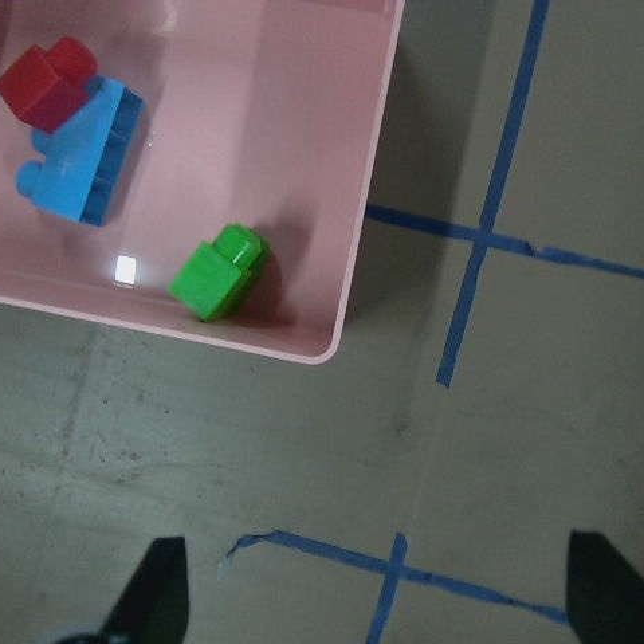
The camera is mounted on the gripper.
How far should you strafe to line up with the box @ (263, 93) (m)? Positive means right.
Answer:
-0.058
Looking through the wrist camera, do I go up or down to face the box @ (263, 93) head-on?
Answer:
up
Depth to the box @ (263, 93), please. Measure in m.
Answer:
0.425
